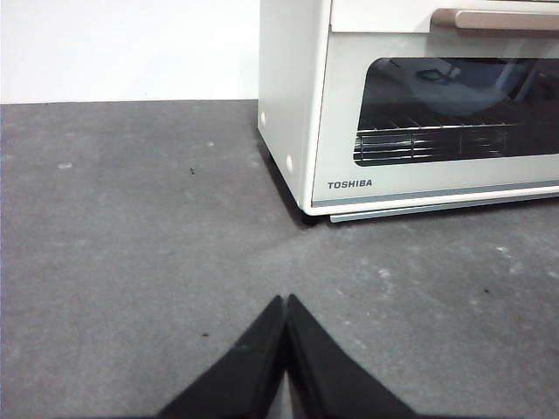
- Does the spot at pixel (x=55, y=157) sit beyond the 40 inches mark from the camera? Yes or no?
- no
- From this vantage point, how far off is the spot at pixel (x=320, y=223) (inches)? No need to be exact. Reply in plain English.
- It's roughly 15 inches from the lens.
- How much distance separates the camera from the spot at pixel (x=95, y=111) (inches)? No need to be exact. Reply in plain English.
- Looks like 25 inches.
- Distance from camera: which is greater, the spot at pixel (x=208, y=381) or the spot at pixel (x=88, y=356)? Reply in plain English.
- Probably the spot at pixel (x=88, y=356).
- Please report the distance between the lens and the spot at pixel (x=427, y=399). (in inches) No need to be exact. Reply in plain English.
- About 9 inches.
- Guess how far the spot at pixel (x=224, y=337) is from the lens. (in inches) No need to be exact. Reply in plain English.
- Estimated at 11 inches.
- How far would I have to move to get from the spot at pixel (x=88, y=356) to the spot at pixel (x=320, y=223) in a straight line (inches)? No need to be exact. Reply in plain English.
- Estimated: 9 inches.
